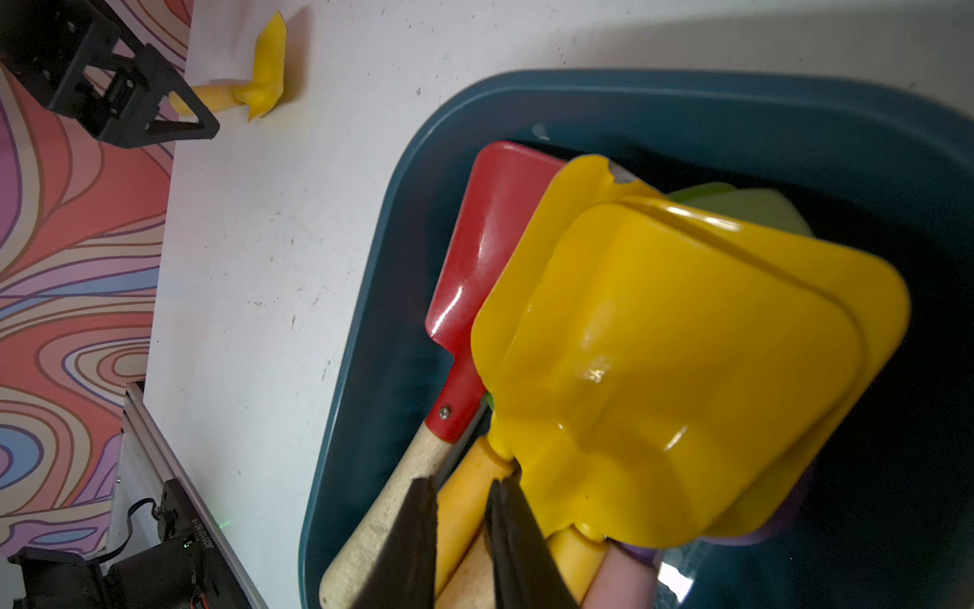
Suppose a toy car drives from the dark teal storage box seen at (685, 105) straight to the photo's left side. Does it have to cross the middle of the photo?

Yes.

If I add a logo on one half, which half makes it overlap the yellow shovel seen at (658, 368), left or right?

Right.

